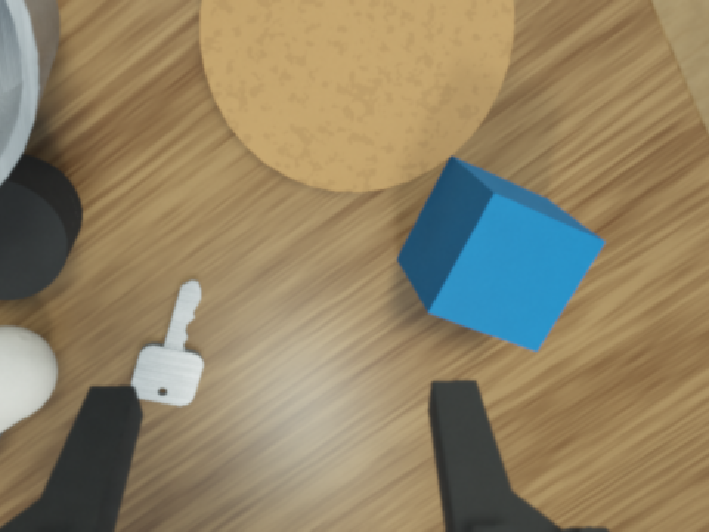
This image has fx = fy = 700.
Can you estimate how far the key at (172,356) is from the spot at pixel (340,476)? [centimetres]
9.4
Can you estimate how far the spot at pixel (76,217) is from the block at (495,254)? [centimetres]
13.5
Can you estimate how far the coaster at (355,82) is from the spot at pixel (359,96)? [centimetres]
0.5
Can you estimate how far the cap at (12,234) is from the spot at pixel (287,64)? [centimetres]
9.9
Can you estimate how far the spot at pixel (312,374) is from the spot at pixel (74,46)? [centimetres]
14.6
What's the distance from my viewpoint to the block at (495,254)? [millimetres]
220
